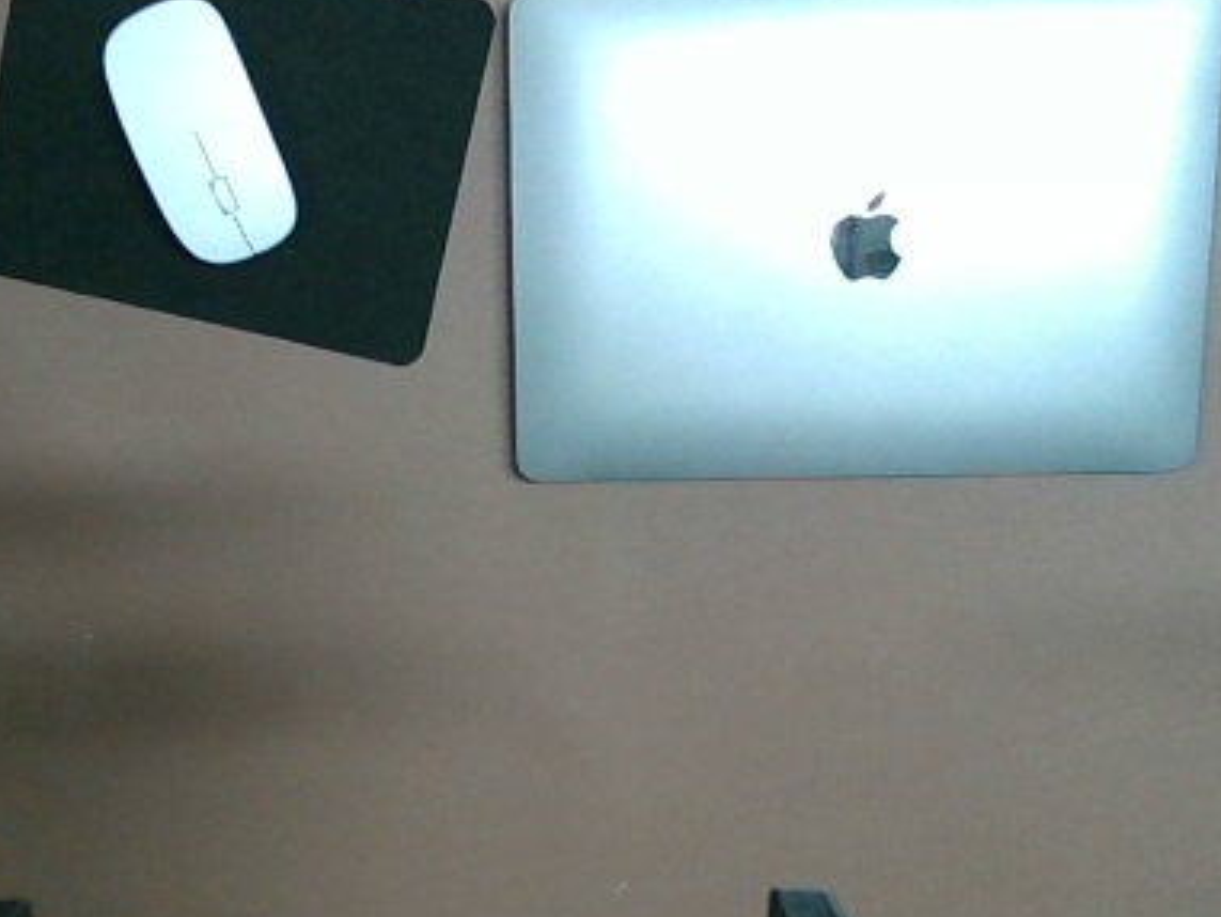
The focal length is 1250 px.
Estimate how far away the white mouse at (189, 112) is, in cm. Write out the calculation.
True size: about 11.3 cm
Endpoints: (146, 7), (249, 259)
Size in pixels = sqrt((249 - 146)^2 + (259 - 7)^2) = 272 px
Depth = focal length * true size / size in pixels = 1250 * 11.3 / 272 = 51.9 cm
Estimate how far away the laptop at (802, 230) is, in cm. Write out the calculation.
True size: about 30.2 cm
Endpoints: (514, 236), (1209, 223)
Size in pixels = sqrt((1209 - 514)^2 + (236 - 223)^2) = 695 px
Depth = focal length * true size / size in pixels = 1250 * 30.2 / 695 = 54.3 cm
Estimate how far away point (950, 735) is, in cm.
57.7
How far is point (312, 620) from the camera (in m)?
0.574
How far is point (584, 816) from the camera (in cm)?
58.7
